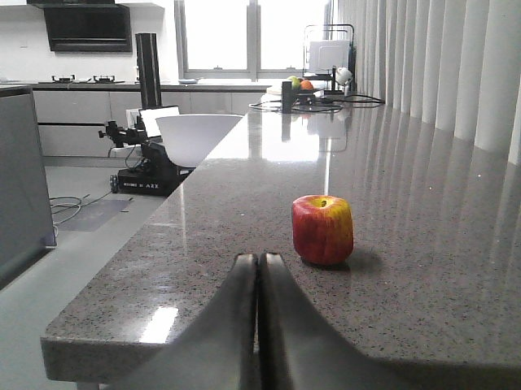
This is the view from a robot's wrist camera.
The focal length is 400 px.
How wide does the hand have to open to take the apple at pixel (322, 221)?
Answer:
~5.9 cm
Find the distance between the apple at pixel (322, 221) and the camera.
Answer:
~39.2 cm
